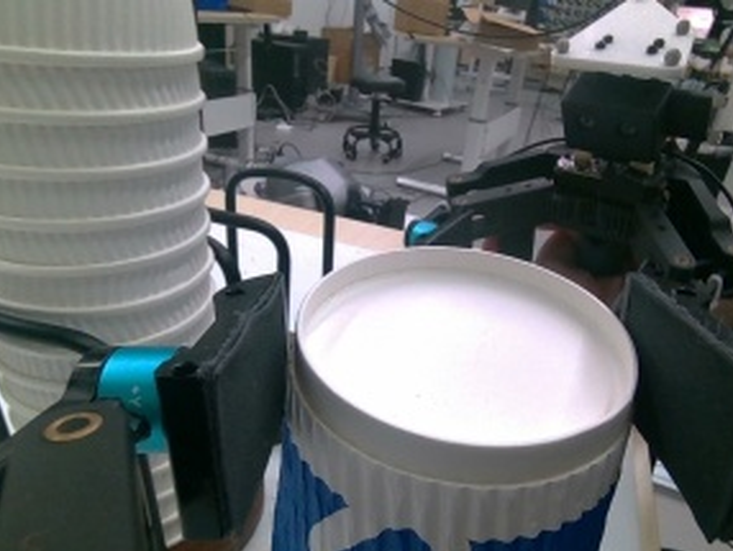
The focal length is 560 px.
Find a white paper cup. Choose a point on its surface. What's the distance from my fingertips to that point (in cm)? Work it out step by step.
Where the fingertips would meet: at (452, 343), depth ≈ 11.4 cm
White paper cup: at (462, 370), depth ≈ 9.2 cm
Ahead = object depth - fingertip depth = 9.2 - 11.4 = -2.2 cm
Right of the fingertips ≈ 0.0 cm
Down from the fingertips ≈ 0.3 cm
Straight-line distance = √(ahead² + right² + down²) = √((-2.2)² + 0.0² + 0.3²) = 2.2 cm
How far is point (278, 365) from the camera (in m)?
0.095
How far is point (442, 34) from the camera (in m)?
2.447
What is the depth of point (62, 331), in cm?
16.8
